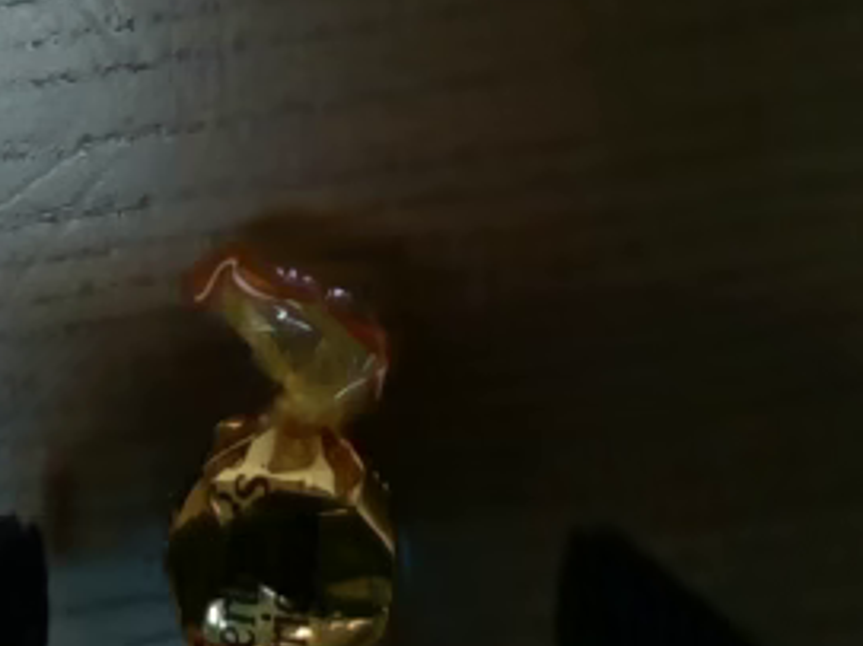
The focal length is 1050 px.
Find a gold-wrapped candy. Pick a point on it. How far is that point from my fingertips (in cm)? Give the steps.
Where the fingertips would meet: pixel (319, 527), depth ≈ 9.9 cm
Gold-wrapped candy: pixel (281, 548), depth ≈ 8.9 cm
Ahead = object depth - fingertip depth = 8.9 - 9.9 = -1.0 cm
Right of the fingertips ≈ -0.3 cm
Down from the fingertips ≈ -0.1 cm
Distance = √(ahead² + right² + down²) = √((-1.0)² + (-0.3)² + (-0.1)²) = 1.0 cm
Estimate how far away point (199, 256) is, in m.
0.098
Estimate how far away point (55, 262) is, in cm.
9.8
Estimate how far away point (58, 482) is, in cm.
10.3
